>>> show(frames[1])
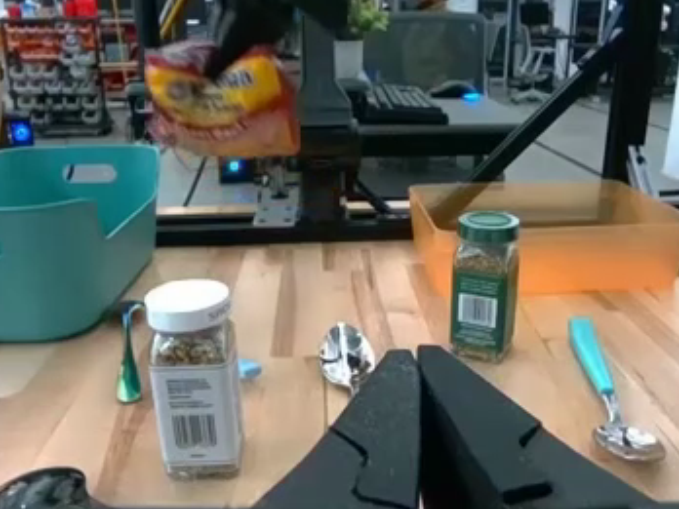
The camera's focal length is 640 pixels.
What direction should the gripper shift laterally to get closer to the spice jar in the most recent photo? left
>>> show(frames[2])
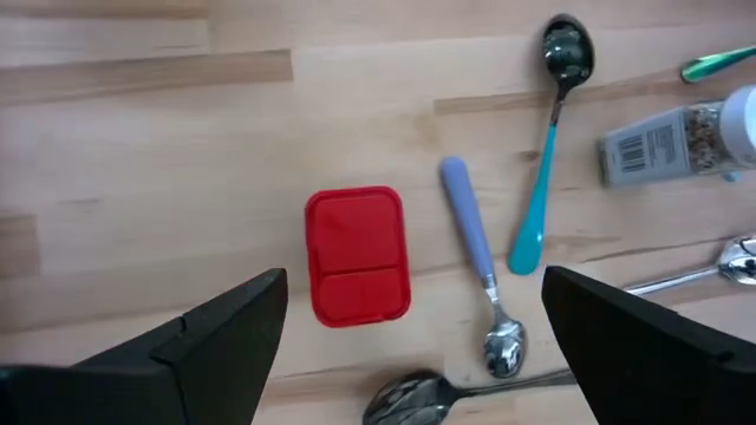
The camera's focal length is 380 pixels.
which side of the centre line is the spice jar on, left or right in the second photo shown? right
